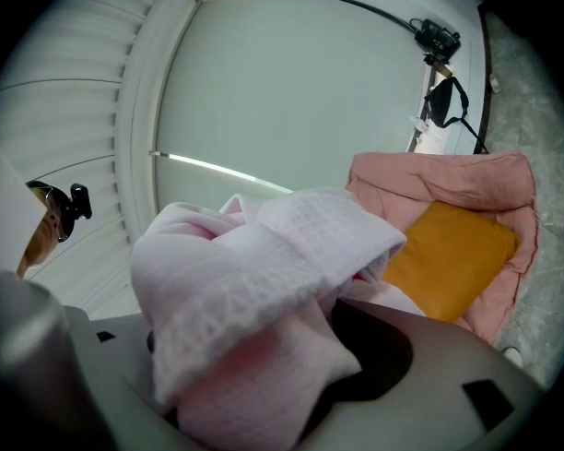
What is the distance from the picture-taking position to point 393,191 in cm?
55.0

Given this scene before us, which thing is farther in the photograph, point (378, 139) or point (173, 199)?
point (173, 199)

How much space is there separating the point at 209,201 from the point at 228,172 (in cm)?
33.8

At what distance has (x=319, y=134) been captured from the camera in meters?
0.754

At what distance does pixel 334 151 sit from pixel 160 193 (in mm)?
1670

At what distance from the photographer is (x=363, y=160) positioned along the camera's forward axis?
1.956 ft

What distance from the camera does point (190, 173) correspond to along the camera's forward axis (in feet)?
3.364

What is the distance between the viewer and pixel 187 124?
32.53 inches

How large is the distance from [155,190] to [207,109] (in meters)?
1.019

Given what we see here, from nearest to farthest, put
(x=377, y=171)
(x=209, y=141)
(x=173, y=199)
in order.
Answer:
(x=377, y=171), (x=209, y=141), (x=173, y=199)

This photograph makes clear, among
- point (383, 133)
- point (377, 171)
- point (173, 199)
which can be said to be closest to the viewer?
point (377, 171)

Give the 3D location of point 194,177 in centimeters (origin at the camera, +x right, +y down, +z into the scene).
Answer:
(-74.1, -41.3, 103.7)

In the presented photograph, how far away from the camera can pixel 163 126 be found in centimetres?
84.4

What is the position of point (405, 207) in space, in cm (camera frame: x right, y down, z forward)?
(56.8, -8.2, 52.1)

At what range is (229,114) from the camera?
767mm

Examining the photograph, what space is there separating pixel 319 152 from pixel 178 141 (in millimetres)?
1135

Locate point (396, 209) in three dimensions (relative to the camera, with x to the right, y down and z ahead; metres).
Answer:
(0.538, -0.075, 0.546)

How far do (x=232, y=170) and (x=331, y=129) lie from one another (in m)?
0.725

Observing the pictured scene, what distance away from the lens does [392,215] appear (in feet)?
1.836

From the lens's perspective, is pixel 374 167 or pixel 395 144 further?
pixel 395 144

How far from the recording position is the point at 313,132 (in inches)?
29.68

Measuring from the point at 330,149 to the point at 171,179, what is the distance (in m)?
1.381
